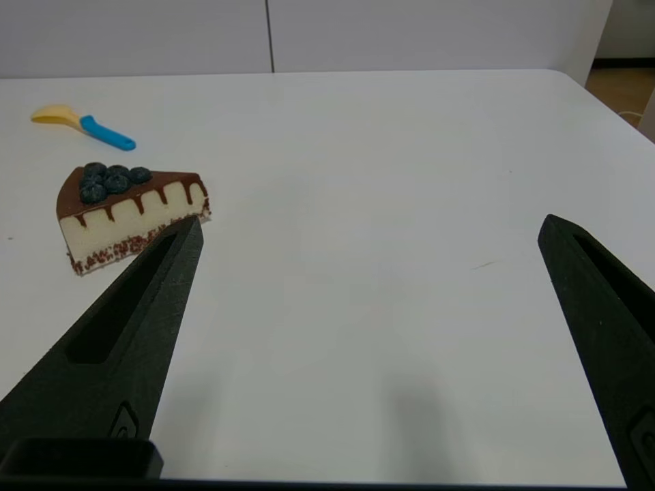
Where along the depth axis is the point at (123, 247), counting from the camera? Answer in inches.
About 11.9 inches

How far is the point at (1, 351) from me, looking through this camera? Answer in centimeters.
About 24.9 centimeters

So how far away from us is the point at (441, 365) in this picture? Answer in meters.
About 0.235 meters

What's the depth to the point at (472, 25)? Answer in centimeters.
About 57.1 centimeters

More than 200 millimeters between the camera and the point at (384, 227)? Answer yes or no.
Yes

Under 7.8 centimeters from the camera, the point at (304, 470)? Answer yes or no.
No

